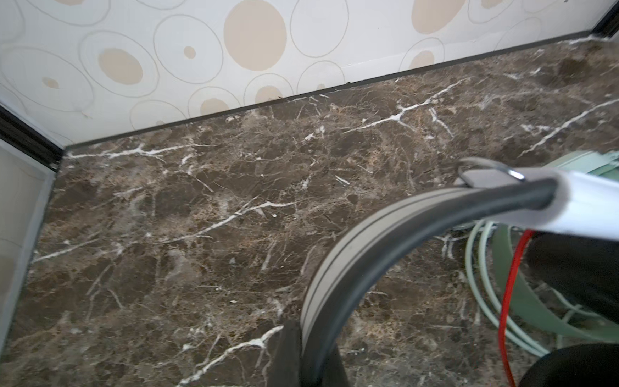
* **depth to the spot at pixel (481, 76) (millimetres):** 474
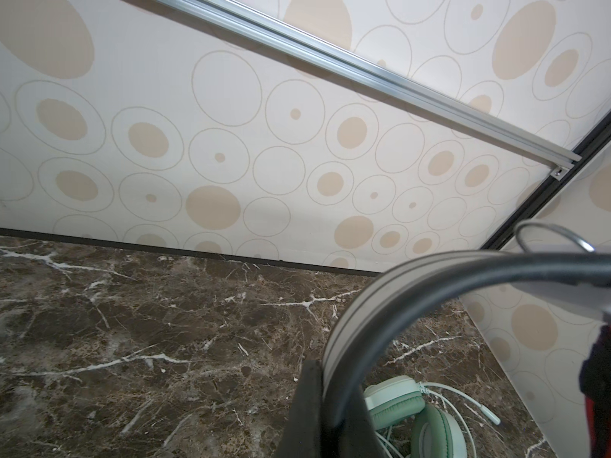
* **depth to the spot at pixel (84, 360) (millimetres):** 389
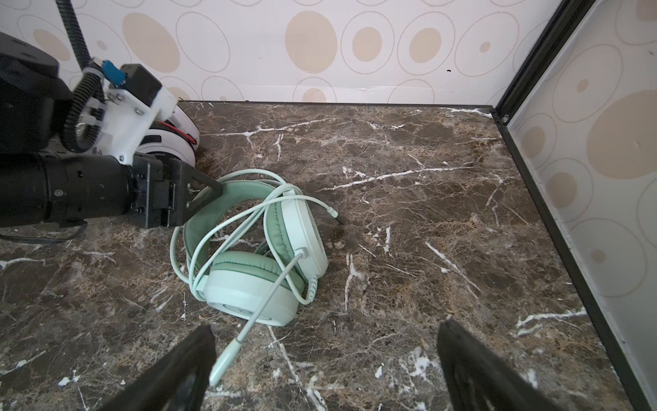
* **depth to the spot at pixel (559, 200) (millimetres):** 392
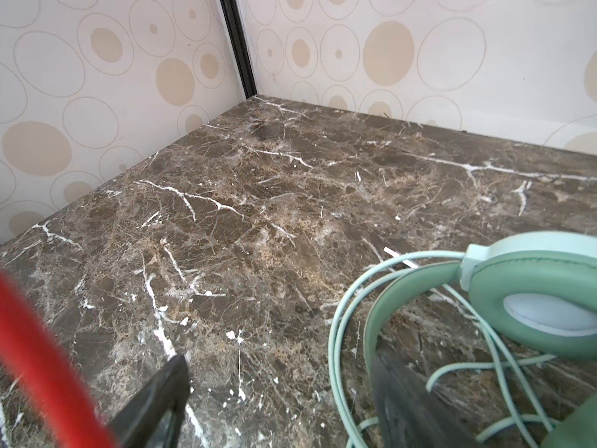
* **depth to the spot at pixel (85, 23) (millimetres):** 470
